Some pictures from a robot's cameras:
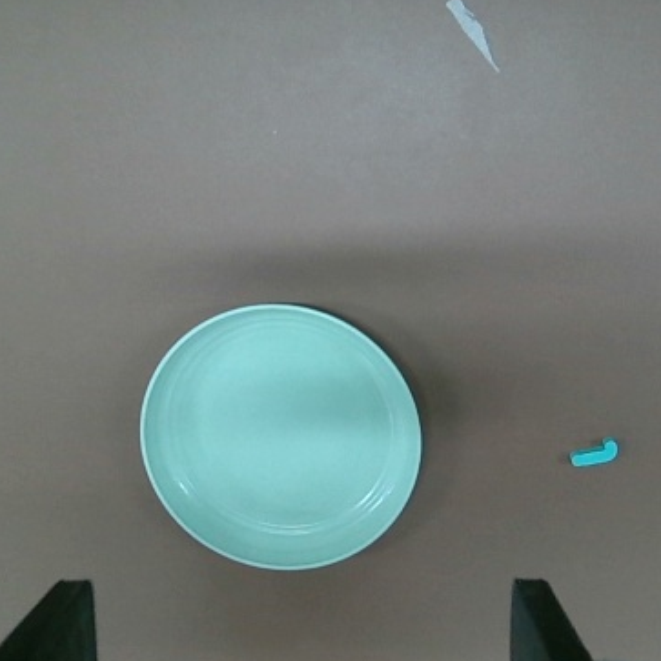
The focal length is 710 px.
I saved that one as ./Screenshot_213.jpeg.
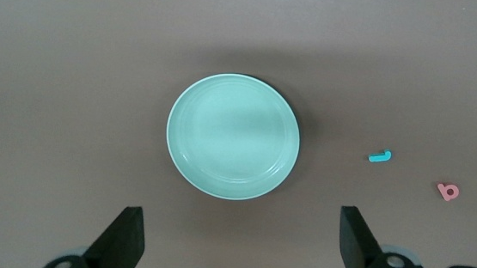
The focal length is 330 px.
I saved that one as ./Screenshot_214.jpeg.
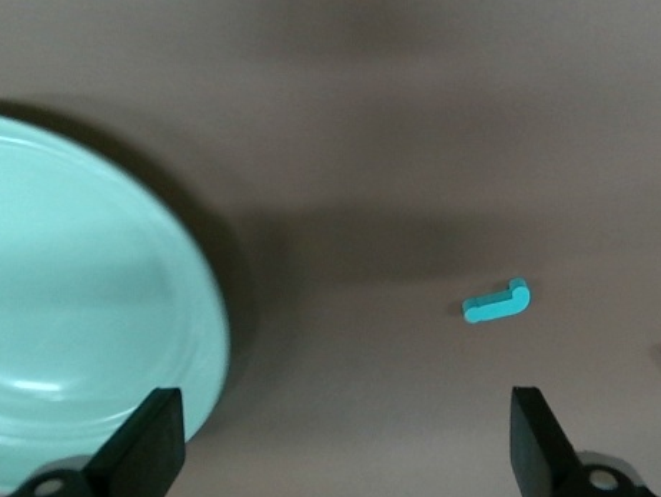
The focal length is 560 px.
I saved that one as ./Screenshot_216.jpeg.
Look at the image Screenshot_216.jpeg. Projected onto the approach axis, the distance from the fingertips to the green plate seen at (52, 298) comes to 8.9cm.
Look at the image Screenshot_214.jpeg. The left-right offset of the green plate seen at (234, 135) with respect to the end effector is 3.6cm to the left.
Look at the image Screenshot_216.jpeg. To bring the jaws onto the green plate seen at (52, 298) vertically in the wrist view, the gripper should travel 0.4cm up.
